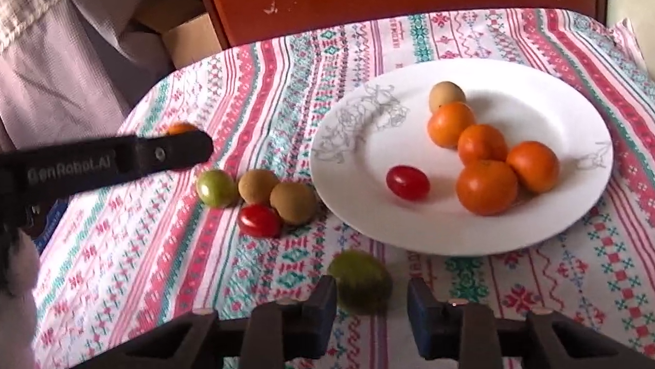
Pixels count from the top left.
[request] Seen from the reverse side of a transparent slide of this photo, which side of the green-yellow tomato at (216,187) is the fuzzy dark green round fruit at (360,282) on: left or right?
[reply] left
[request] Reading the photo row by row from the top, which of the green-yellow tomato at (216,187) or the fuzzy dark green round fruit at (360,282) would you reach first?
[reply] the green-yellow tomato
[request] In a left-to-right mirrored copy of this picture, which half holds the part of the round white ceramic plate at (554,96): right or left?
[reply] left
[request] Moving the pale tan round fruit at (445,96) away from the photo's centre by pushing: which side is the pusher on, left or right?
[reply] left
[request] If the green-yellow tomato at (216,187) were pushed sideways toward the image's middle, would it go right or left?
[reply] right
[request] A hand reaching in from which edge of the photo is less likely to knock the pale tan round fruit at (445,96), left or right?
[reply] left
